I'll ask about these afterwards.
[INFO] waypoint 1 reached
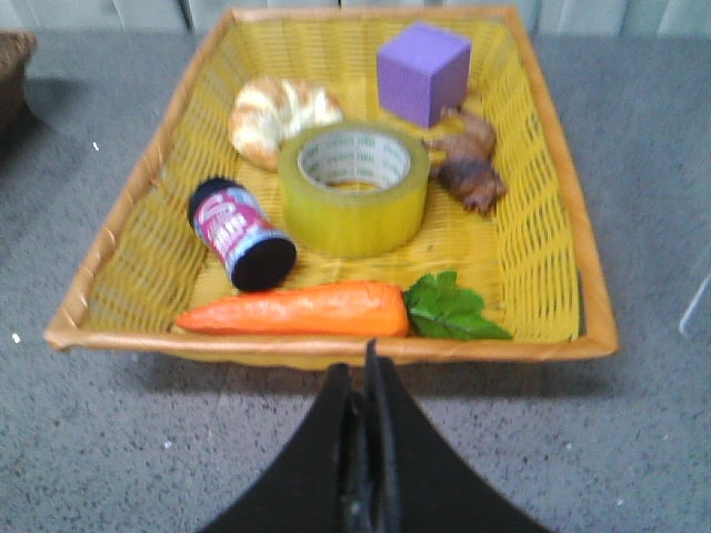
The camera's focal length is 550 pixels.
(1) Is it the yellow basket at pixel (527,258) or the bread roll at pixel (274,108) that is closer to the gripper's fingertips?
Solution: the yellow basket
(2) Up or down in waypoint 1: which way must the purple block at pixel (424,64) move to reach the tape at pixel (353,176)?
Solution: down
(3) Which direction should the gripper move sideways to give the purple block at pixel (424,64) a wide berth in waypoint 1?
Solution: left
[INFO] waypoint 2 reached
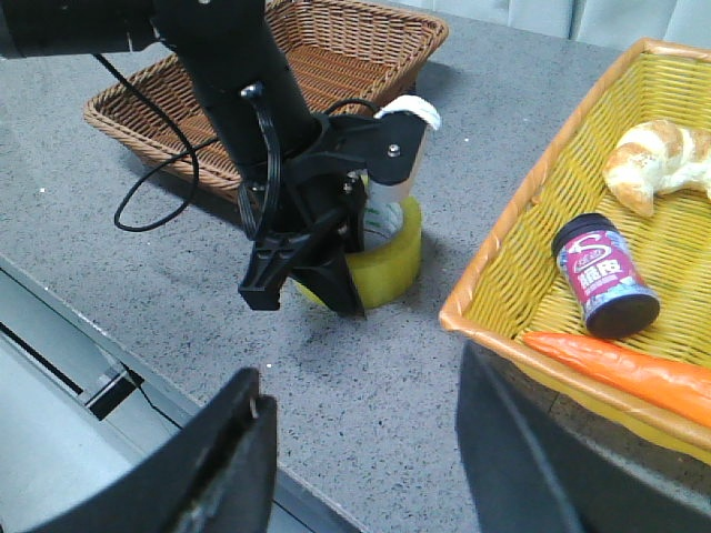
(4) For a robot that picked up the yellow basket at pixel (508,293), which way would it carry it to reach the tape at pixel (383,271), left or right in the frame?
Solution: left
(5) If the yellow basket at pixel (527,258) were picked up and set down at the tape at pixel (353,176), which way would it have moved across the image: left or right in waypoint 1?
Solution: left
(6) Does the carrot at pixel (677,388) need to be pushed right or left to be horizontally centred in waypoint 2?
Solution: left
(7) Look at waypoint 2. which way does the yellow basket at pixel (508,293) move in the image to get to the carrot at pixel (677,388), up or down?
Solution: down
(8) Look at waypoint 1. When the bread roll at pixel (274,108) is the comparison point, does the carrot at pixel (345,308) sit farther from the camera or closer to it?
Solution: closer
